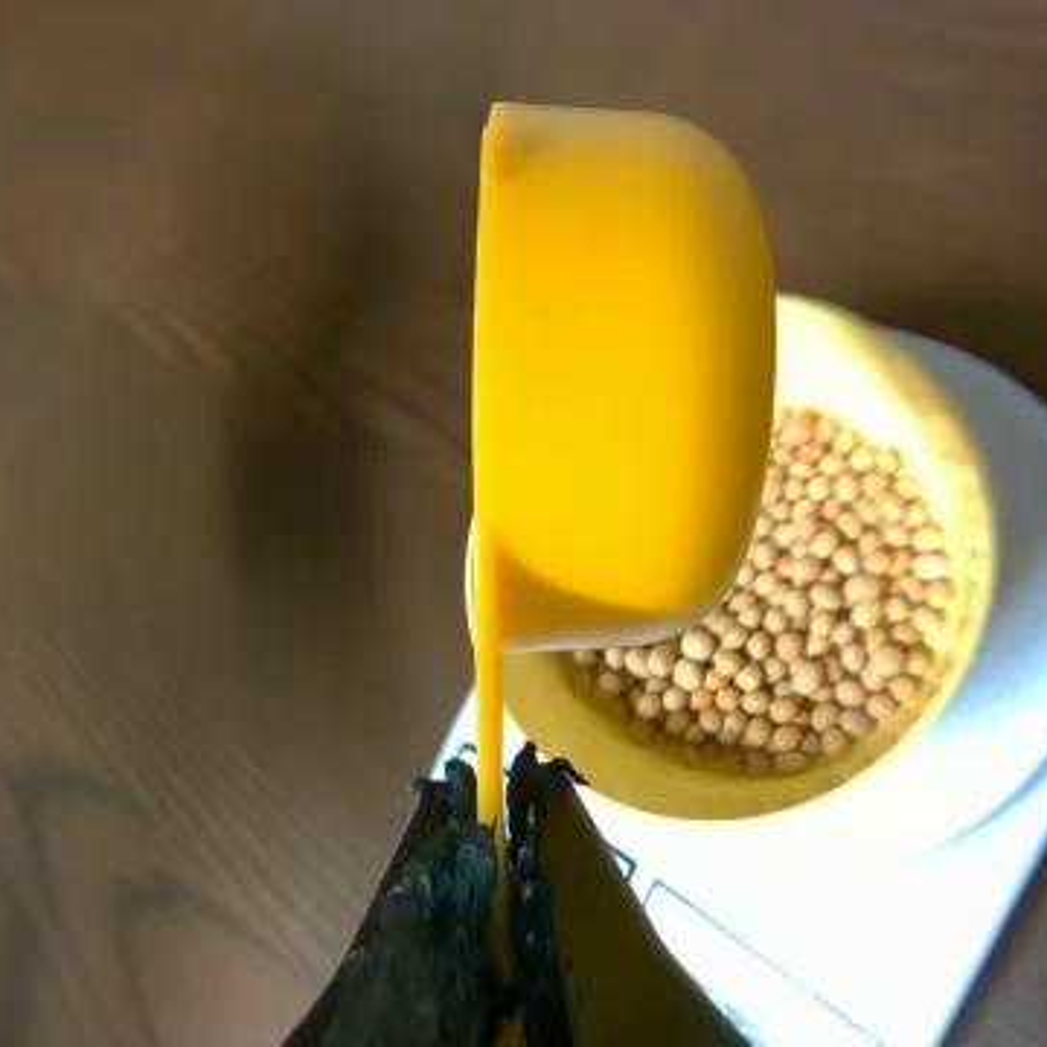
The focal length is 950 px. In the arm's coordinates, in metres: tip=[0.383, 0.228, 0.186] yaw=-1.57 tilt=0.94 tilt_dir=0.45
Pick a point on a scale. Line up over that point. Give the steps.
Scale: at (824, 905)
Going straight down, the gripper lands at: (834, 888)
Gap right in the picture ≈ -0.003 m
Gap up in the picture ≈ -0.004 m
Picture right, in the arm's axes = (cos(yaw), sin(yaw)) = (cos(-1.57), sin(-1.57)) = (0.001, -1.000)
Picture up, in the arm's axes = (-sin(yaw), cos(yaw)) = (1.000, 0.001)
Move = gap right × picture right + gap up × picture up = -0.003 × (0.001, -1.000) + (-0.004) × (1.000, 0.001) = (-0.004, 0.003) m
Target = tip + move = (0.383, 0.228) + (-0.004, 0.003) = (0.379, 0.231) m
Distance to move = √((-0.004)² + 0.003²) = 0.005 m
Lined up before the move (within 0.02 m)? 0.005 < 0.02, so yes
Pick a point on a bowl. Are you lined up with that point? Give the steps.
Bowl: at (850, 376)
Going straight down, the gripper lands at: (834, 888)
Gap right in the picture ≈ 0.030 m
Gap up in the picture ≈ 0.102 m
Picture right, in the arm's axes = (cos(yaw), sin(yaw)) = (cos(-1.57), sin(-1.57)) = (0.001, -1.000)
Picture up, in the arm's axes = (-sin(yaw), cos(yaw)) = (1.000, 0.001)
Move = gap right × picture right + gap up × picture up = 0.030 × (0.001, -1.000) + 0.102 × (1.000, 0.001) = (0.102, -0.030) m
Target = tip + move = (0.383, 0.228) + (0.102, -0.030) = (0.485, 0.198) m
Distance to move = √(0.102² + (-0.030)²) = 0.106 m
Lined up (within 0.02 m)? 0.106 ≥ 0.02, so no
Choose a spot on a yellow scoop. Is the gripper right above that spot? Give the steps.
Yellow scoop: at (626, 330)
Going straight down, the gripper lands at: (834, 888)
Gap right in the picture ≈ 0.024 m (as if seen from straight overhead; perspective puts the point's pixel left of the landing spot)
Gap up in the picture ≈ 0.049 m
Picture right, in the arm's axes = (cos(yaw), sin(yaw)) = (cos(-1.57), sin(-1.57)) = (0.001, -1.000)
Picture up, in the arm's axes = (-sin(yaw), cos(yaw)) = (1.000, 0.001)
Move = gap right × picture right + gap up × picture up = 0.024 × (0.001, -1.000) + 0.049 × (1.000, 0.001) = (0.049, -0.024) m
Target = tip + move = (0.383, 0.228) + (0.049, -0.024) = (0.432, 0.204) m
Distance to move = √(0.049² + (-0.024)²) = 0.055 m
Lined up (within 0.02 m)? 0.055 ≥ 0.02, so no
